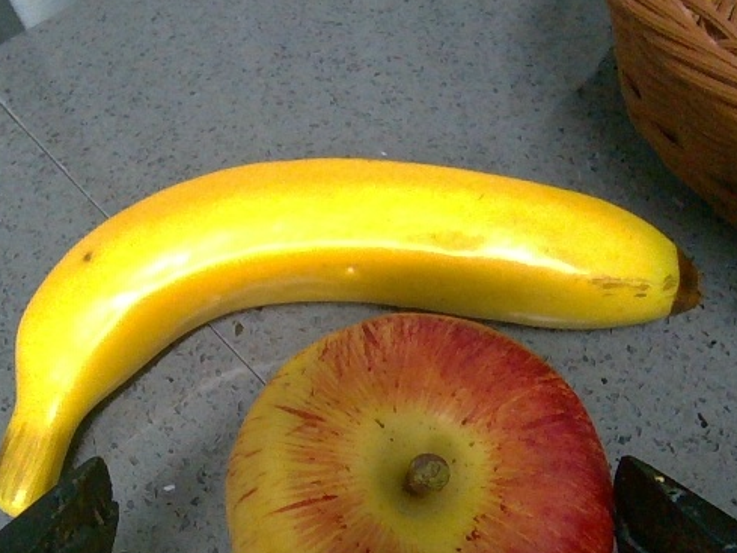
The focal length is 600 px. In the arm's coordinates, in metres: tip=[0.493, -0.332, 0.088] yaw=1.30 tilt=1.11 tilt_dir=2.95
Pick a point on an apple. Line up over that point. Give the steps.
Apple: pixel (419, 481)
Where the gripper would land: (349, 467)
Offset right in the image ≈ 0.010 m
Offset up in the image ≈ -0.007 m
Image right, in the arm's axes = (cos(yaw), sin(yaw)) = (cos(1.30), sin(1.30)) = (0.267, 0.964)
Image up, in the arm's axes = (-sin(yaw), cos(yaw)) = (-0.964, 0.267)
Move = offset right * image right + offset up * image up = 0.010 * (0.267, 0.964) + (-0.007) * (-0.964, 0.267) = (0.009, 0.008) m
Goal = tip + move = (0.493, -0.332) + (0.009, 0.008) = (0.502, -0.324) m
Length of the move = sqrt(0.009^2 + 0.008^2) = 0.012 m
Lined up before moving (within 0.02 m)? 0.012 < 0.02, so yes
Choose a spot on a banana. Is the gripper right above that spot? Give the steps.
Banana: pixel (455, 241)
Where the gripper would land: (349, 467)
Offset right in the image ≈ 0.028 m
Offset up in the image ≈ 0.068 m
Image right, in the arm's axes = (cos(yaw), sin(yaw)) = (cos(1.30), sin(1.30)) = (0.267, 0.964)
Image up, in the arm's axes = (-sin(yaw), cos(yaw)) = (-0.964, 0.267)
Move = offset right * image right + offset up * image up = 0.028 * (0.267, 0.964) + 0.068 * (-0.964, 0.267) = (-0.058, 0.045) m
Goal = tip + move = (0.493, -0.332) + (-0.058, 0.045) = (0.435, -0.287) m
Length of the move = sqrt((-0.058)^2 + 0.045^2) = 0.073 m
Lined up (within 0.02 m)? 0.073 >= 0.02, so no
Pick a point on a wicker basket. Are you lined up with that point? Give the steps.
Wicker basket: pixel (697, 56)
Where the gripper would land: (349, 467)
Offset right in the image ≈ 0.083 m
Offset up in the image ≈ 0.093 m
Image right, in the arm's axes = (cos(yaw), sin(yaw)) = (cos(1.30), sin(1.30)) = (0.267, 0.964)
Image up, in the arm's axes = (-sin(yaw), cos(yaw)) = (-0.964, 0.267)
Move = offset right * image right + offset up * image up = 0.083 * (0.267, 0.964) + 0.093 * (-0.964, 0.267) = (-0.067, 0.105) m
Goal = tip + move = (0.493, -0.332) + (-0.067, 0.105) = (0.426, -0.227) m
Length of the move = sqrt((-0.067)^2 + 0.105^2) = 0.125 m
Lined up (within 0.02 m)? 0.125 >= 0.02, so no
